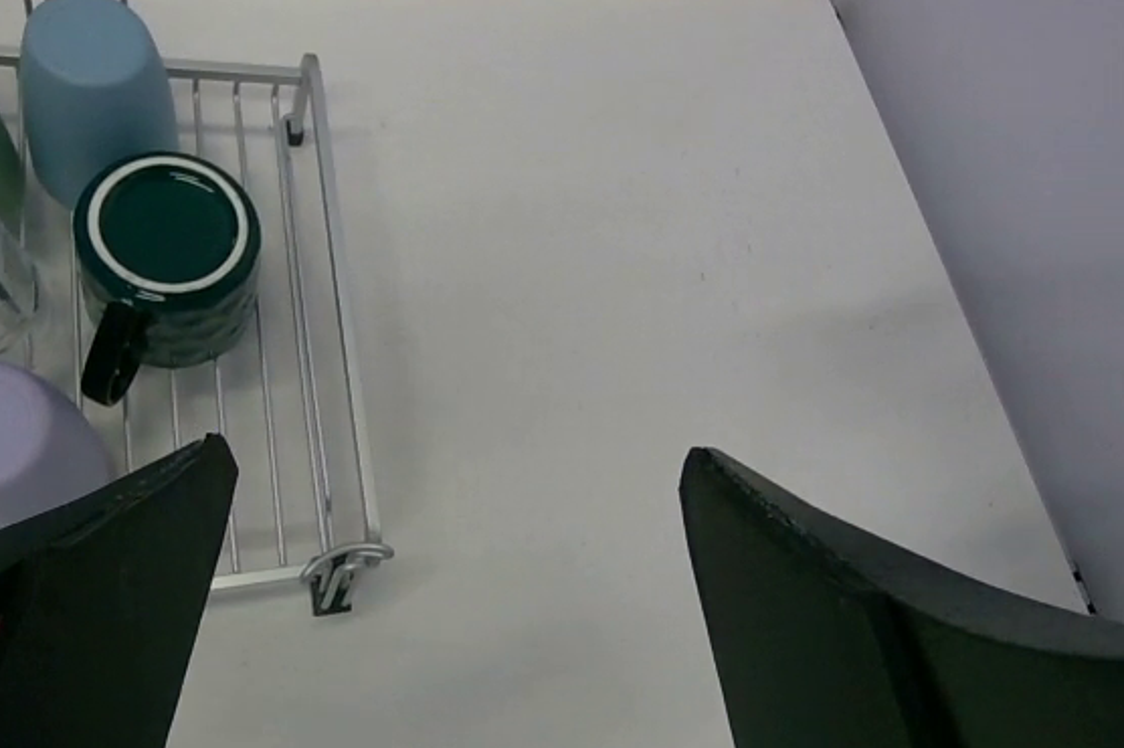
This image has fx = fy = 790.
Can you estimate how wide the mug at (162,225) actually is? (Unit: cm)
The real-world width of the mug at (162,225) is close to 7.7 cm.
Need to know the nearer one: the blue cup at (96,83) or the rack at (284,401).
The blue cup at (96,83) and the rack at (284,401) differ in depth, and the closer of them is the blue cup.
Tell me the distance from the viewpoint to the mug at (162,225). (Unit: cm)
The camera sees the mug at (162,225) at a depth of 36.3 cm.
